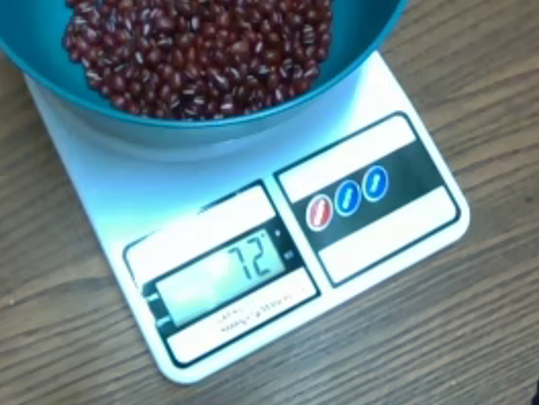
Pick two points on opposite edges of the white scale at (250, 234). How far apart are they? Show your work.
Actual size ≈ 15.1 cm
Edges: (99, 238), (399, 88)
Size in the image = √((399 − 99)² + (238 − 88)²) = 335 px
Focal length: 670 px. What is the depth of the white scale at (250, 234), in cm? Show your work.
Distance from the camera = focal length × actual size ÷ size in the image = 670 × 15.1 ÷ 335 = 30.2 cm
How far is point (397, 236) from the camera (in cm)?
29.1
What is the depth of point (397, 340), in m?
0.291
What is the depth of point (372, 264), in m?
0.288
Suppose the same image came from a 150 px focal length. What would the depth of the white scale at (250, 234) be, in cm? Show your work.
Distance from the camera = focal length × actual size ÷ size in the image = 150 × 15.1 ÷ 335 = 6.8 cm
